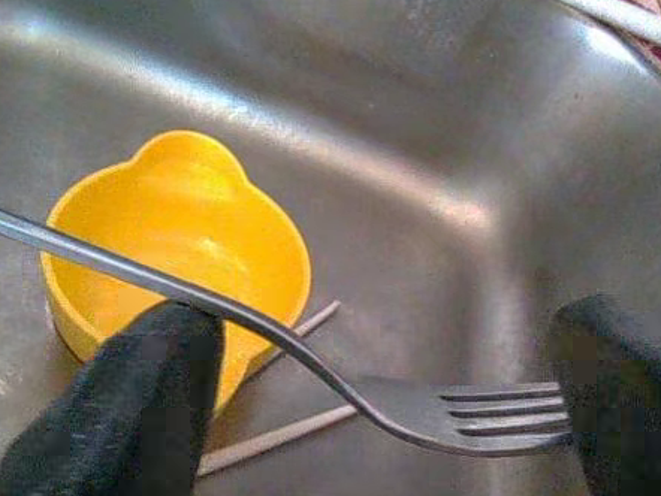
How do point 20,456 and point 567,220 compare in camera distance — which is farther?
point 567,220

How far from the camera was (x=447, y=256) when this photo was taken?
0.349m

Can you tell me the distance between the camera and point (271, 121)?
349mm

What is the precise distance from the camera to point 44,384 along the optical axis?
0.793 ft

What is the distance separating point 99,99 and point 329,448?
226 millimetres

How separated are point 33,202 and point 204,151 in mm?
87

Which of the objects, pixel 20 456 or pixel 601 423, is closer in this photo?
pixel 20 456

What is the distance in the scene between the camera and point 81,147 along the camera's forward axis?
0.314 meters

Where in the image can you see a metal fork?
[455,411]

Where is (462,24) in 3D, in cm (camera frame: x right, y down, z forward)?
(6.5, -10.9, 29.9)

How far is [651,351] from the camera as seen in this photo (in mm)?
77

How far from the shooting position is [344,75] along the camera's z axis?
33.0 centimetres

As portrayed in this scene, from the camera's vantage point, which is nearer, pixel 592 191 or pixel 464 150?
pixel 592 191

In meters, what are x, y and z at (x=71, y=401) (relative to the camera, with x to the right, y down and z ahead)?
(-0.030, 0.018, 0.067)

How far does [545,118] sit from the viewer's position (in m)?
0.310

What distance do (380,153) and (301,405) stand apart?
160mm

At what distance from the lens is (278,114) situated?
34.9cm

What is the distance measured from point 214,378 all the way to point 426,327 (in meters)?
0.234
